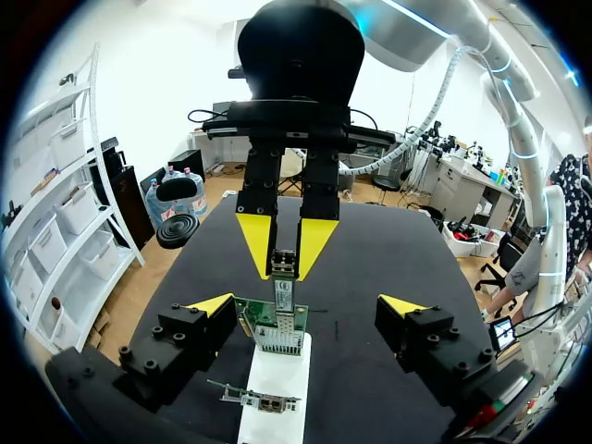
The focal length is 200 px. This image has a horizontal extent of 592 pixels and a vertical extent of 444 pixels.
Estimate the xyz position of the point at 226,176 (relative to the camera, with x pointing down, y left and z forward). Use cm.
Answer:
(-74.7, 117.8, 267.5)

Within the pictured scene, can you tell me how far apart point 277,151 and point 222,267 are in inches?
12.17

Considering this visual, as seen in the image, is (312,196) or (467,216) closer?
(312,196)

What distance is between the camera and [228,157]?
305.2cm

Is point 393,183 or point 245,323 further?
point 393,183

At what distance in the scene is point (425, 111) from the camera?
6.952 feet

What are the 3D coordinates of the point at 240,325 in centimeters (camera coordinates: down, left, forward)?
(15.8, 10.4, 27.0)

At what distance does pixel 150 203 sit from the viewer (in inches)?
55.22

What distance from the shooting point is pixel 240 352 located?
231 mm

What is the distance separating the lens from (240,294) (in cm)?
31.7

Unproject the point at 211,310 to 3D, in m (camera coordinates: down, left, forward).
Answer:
(0.040, 0.044, 0.078)

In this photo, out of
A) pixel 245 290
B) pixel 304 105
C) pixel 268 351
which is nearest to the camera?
pixel 304 105

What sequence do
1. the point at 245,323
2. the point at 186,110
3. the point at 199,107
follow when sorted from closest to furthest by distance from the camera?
the point at 245,323 → the point at 186,110 → the point at 199,107

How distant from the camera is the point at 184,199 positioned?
1610 mm

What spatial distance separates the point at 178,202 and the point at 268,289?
1.798 m

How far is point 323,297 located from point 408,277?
0.627 feet

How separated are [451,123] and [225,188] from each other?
3484 mm

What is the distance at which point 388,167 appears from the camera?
8.347 ft

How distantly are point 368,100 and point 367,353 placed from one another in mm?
2935

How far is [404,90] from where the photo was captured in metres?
2.041

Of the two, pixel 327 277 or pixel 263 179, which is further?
pixel 327 277

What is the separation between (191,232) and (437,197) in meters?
2.191

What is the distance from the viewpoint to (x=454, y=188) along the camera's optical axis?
1396 mm
